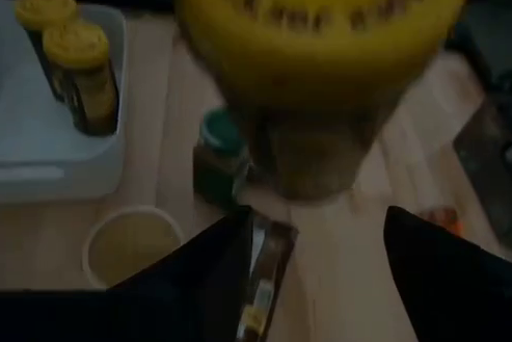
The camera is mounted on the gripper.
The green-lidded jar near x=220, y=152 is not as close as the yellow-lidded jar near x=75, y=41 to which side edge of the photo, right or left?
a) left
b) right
a
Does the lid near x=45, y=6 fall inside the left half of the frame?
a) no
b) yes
b
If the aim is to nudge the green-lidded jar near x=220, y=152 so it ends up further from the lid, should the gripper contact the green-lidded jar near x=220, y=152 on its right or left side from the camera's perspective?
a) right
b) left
b
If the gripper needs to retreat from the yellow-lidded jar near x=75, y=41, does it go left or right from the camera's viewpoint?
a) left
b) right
b
